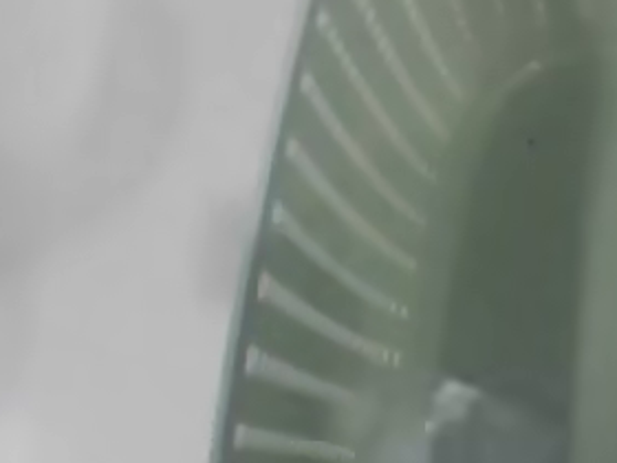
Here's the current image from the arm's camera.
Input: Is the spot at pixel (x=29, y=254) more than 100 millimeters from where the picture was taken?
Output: yes
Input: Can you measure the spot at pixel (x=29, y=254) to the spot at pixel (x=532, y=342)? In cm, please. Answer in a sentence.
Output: distance from the spot at pixel (x=29, y=254) to the spot at pixel (x=532, y=342) is roughly 12.6 centimeters
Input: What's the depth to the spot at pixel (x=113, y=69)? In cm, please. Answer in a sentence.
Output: From the lens, the spot at pixel (x=113, y=69) is about 28.5 centimeters away.
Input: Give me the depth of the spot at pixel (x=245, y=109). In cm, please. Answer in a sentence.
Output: From the lens, the spot at pixel (x=245, y=109) is about 27.4 centimeters away.
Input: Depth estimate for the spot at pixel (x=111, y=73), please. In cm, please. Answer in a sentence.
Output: The distance from the camera to the spot at pixel (x=111, y=73) is 28.5 centimeters.
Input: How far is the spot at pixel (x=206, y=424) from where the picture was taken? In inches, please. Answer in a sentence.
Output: The spot at pixel (x=206, y=424) has a depth from the camera of 10.0 inches.
